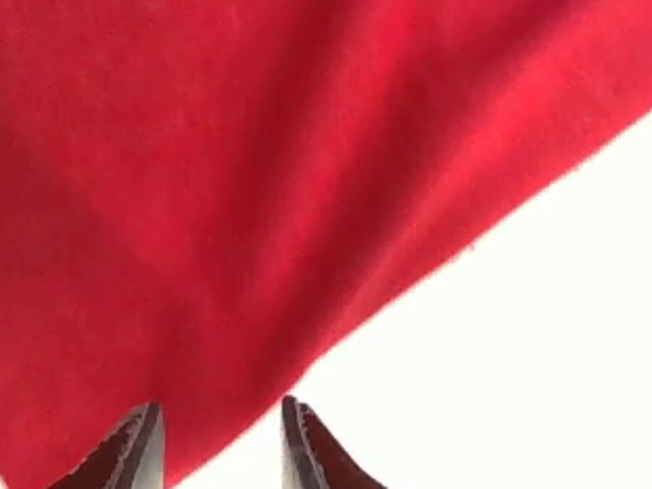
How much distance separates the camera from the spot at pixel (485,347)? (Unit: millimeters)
203 mm.
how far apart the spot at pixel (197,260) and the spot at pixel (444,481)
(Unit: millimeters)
92 mm.
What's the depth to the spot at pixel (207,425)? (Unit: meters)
0.191 m.
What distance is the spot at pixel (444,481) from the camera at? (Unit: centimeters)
21.7 cm.
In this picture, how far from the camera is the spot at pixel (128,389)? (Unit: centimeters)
18.7 cm.
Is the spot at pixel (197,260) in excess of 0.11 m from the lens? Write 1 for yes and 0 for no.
1
